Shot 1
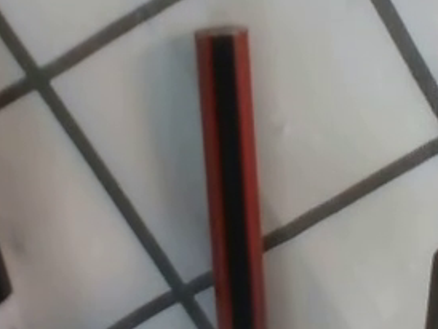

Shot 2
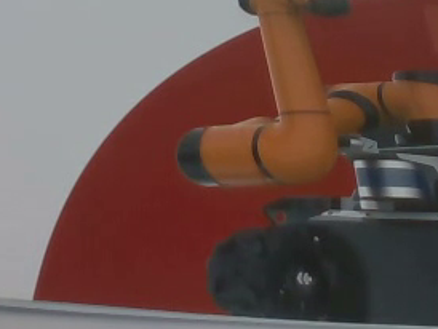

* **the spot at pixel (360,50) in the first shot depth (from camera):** 13.7 centimeters
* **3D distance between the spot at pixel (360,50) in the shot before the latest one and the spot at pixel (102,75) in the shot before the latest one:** 3.7 centimeters
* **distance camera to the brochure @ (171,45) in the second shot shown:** 34.4 centimeters
